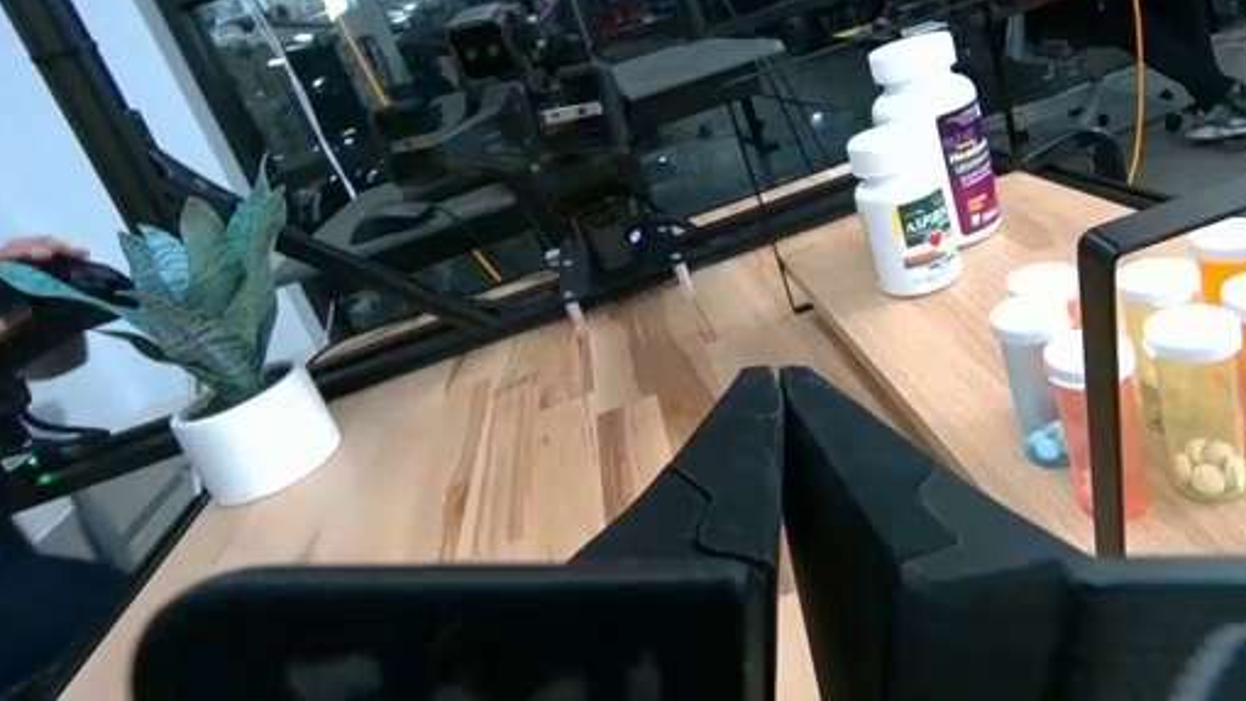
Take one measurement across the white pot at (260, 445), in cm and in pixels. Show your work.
Physical size ≈ 7.0 cm
Edge pixels: (242, 403), (284, 486)
Size in pixels = √((284 − 242)² + (486 − 403)²) = 93 px
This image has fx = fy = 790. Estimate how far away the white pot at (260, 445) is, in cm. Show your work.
Depth = focal length × physical size / size in pixels = 790 × 7.0 / 93 = 59.5 cm
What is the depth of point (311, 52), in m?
3.346
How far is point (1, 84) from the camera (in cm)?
250.6
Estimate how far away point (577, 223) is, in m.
0.758
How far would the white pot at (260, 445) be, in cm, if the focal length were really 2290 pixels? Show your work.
Depth = focal length × physical size / size in pixels = 2290 × 7.0 / 93 = 172.4 cm
